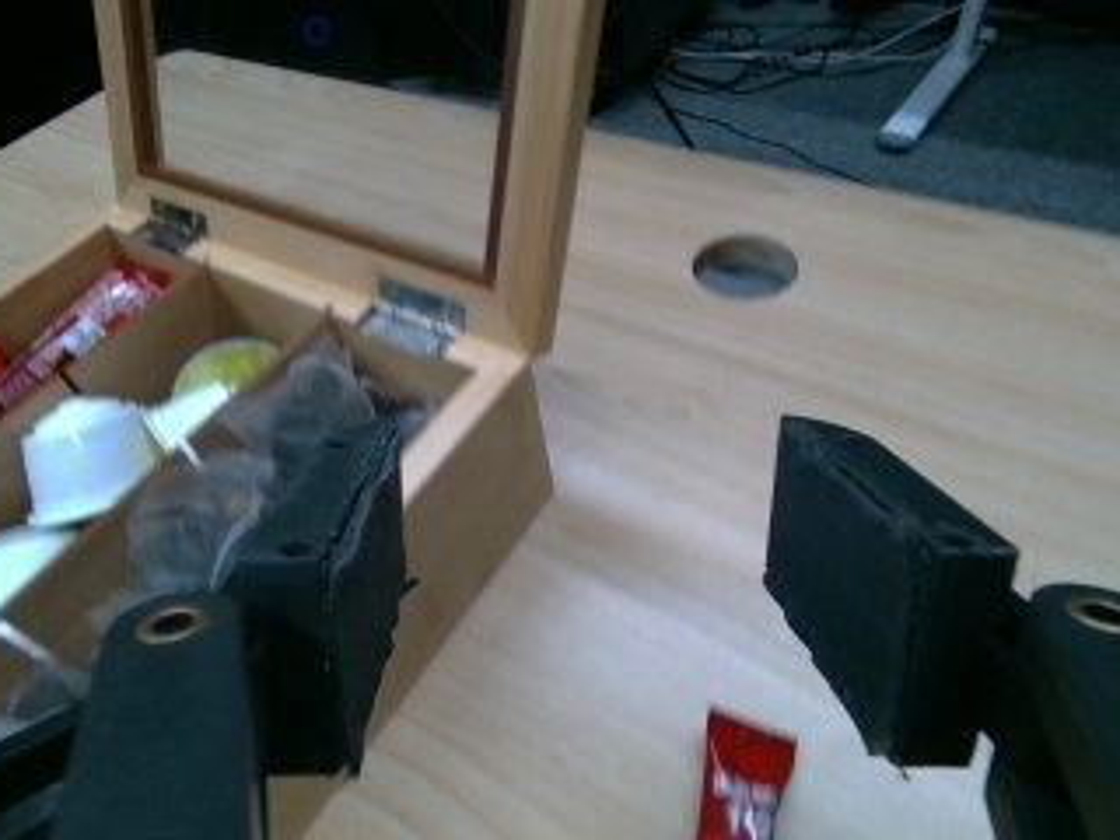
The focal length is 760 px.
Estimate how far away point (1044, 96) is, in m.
1.570
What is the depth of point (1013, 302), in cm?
32.8
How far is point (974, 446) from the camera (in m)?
0.283
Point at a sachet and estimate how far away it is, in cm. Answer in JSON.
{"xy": [743, 775], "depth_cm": 21.0}
